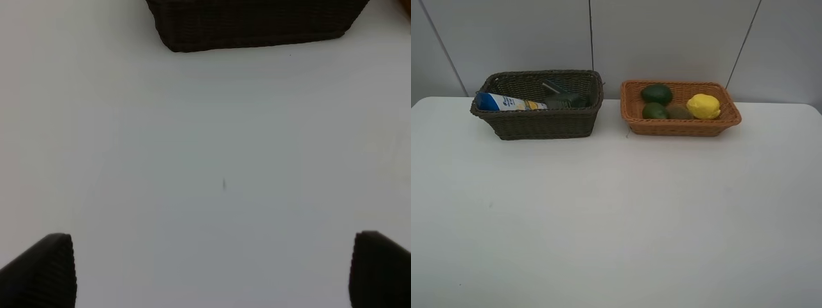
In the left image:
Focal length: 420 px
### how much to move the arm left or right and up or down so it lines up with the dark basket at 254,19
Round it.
6 cm to the right, 2 cm up

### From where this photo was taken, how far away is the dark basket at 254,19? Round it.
48 cm

